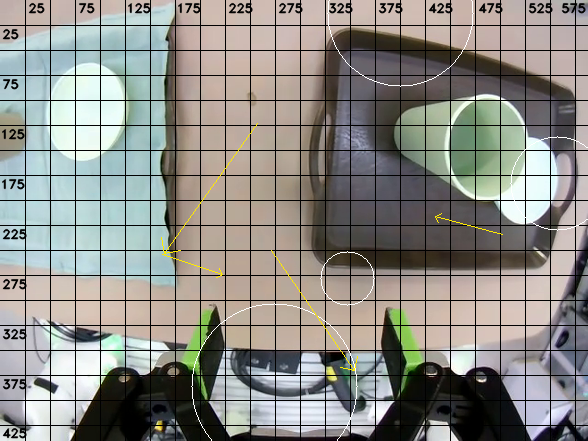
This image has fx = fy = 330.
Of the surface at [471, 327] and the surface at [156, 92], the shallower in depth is the surface at [156, 92].
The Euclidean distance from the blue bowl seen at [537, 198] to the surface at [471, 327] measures 24.7 centimeters.
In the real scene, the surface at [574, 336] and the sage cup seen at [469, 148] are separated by 243.6 centimeters, point to point.
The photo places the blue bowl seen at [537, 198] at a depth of 36.5 centimeters.
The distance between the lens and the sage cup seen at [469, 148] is 32.0 centimeters.
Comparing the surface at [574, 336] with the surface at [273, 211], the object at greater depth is the surface at [574, 336].
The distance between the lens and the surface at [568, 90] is 34.4 centimeters.
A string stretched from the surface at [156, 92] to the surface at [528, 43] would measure 51.1 centimeters.
